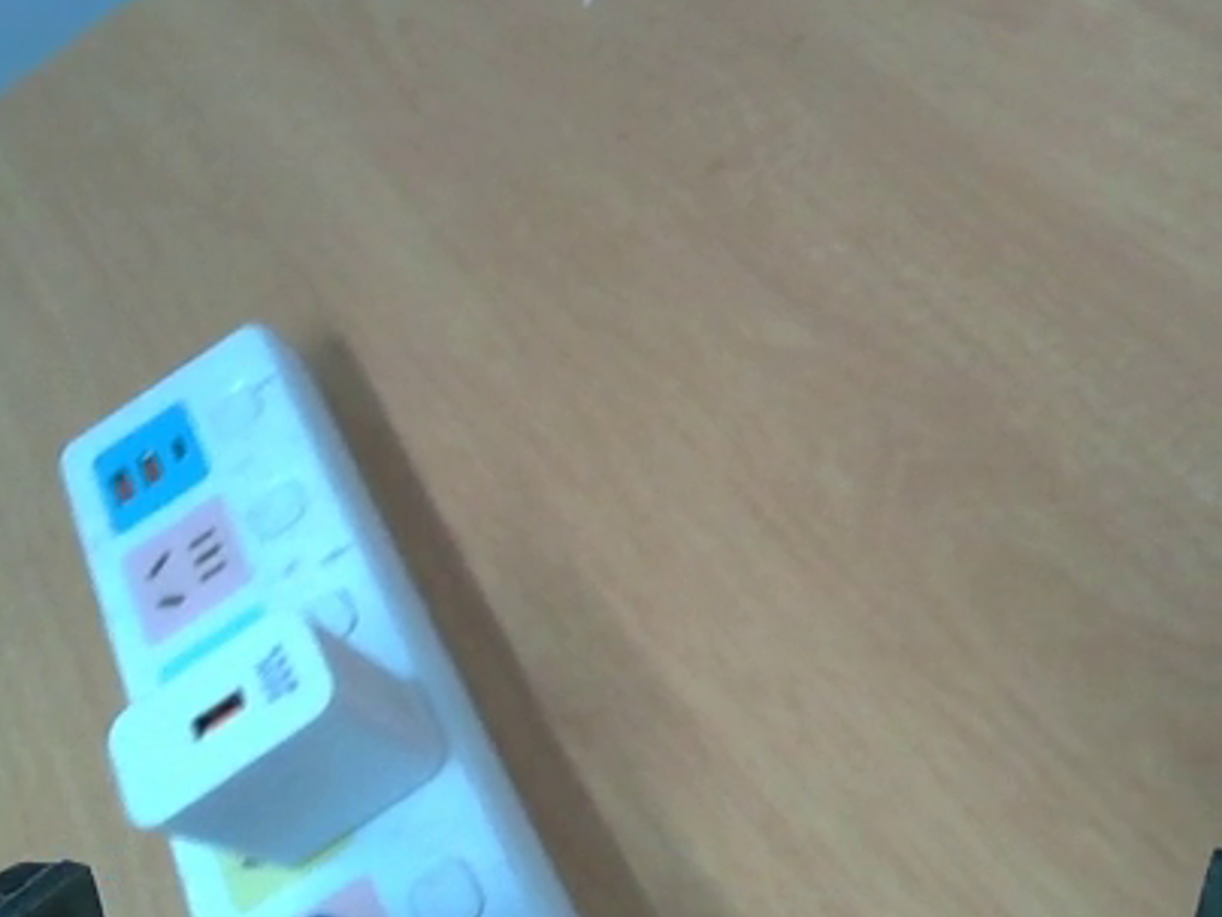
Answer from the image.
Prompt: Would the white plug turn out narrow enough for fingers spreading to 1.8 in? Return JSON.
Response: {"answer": false}

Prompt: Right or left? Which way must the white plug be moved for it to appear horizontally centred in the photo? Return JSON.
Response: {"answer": "right"}

